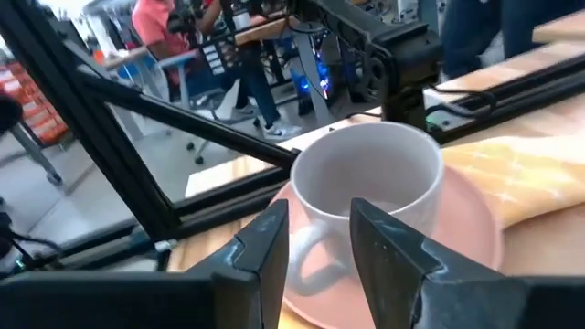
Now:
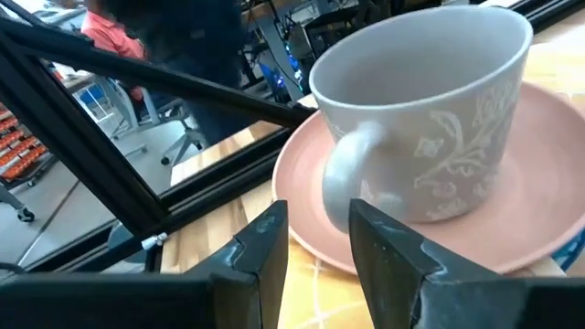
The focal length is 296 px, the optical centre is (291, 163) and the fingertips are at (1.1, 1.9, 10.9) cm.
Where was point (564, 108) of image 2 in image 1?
[483, 207]
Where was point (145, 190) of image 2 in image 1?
[161, 198]
